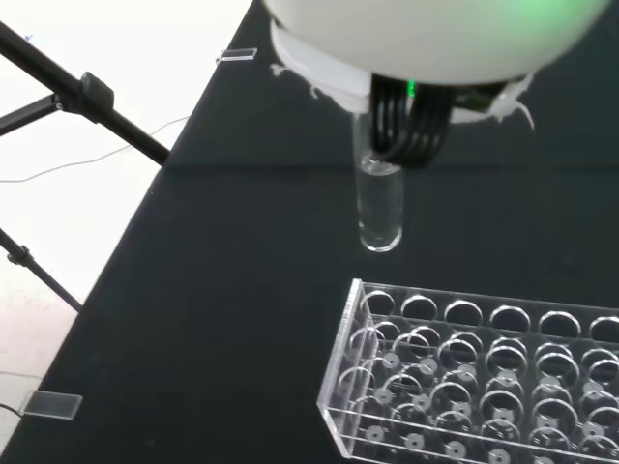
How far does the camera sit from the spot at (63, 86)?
53.2 cm.
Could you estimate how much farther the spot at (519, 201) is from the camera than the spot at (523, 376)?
9.0 cm.
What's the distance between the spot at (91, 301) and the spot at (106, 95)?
20.5 cm.
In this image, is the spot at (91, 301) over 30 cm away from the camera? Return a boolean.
True
